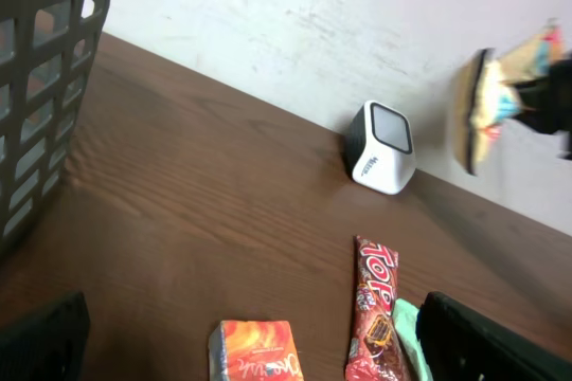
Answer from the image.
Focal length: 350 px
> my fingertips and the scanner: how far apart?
42.9 cm
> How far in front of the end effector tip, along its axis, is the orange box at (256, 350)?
8.1 cm
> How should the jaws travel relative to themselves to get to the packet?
25.0 cm to the right; 0.1 cm up; 28.4 cm forward
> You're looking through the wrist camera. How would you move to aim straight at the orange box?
0.5 cm to the right; 11.6 cm down
